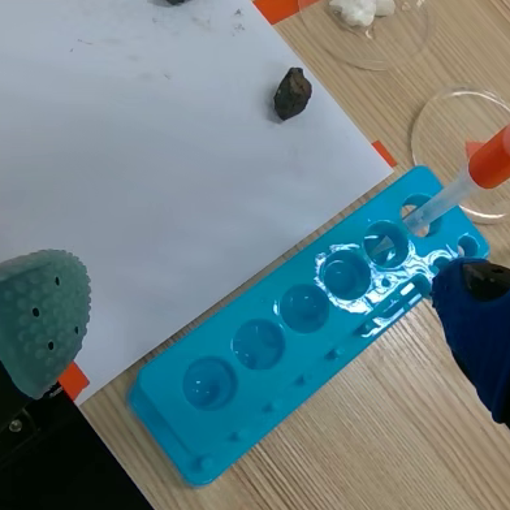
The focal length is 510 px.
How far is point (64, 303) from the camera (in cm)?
10.7
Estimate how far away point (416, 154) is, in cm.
31.6
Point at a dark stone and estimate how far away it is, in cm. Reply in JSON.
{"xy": [293, 95], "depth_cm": 28.4}
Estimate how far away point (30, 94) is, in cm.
26.7
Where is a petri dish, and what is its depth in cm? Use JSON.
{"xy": [394, 38], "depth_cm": 33.5}
